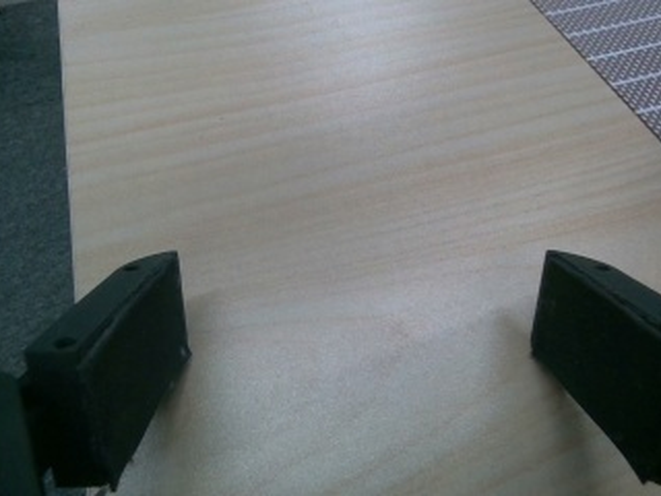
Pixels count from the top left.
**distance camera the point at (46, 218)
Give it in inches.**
35.7 in

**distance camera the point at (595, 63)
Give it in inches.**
6.0 in

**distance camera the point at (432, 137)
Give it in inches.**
5.3 in

